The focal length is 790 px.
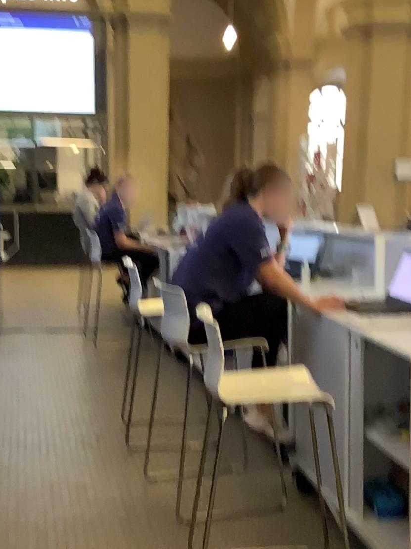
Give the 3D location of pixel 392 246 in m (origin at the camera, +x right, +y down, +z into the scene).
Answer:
(0.97, -0.14, 4.17)

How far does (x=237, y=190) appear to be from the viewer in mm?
3449

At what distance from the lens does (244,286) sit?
3351mm

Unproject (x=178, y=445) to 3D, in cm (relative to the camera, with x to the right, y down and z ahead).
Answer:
(-15, 95, 433)

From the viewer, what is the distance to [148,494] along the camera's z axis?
3.66m

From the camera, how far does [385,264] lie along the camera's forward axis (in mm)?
4163

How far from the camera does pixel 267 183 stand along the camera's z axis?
3.50 m

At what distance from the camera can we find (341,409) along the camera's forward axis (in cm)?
326

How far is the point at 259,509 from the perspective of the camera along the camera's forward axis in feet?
11.5

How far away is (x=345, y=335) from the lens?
125 inches

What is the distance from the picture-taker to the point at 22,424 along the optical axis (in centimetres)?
458
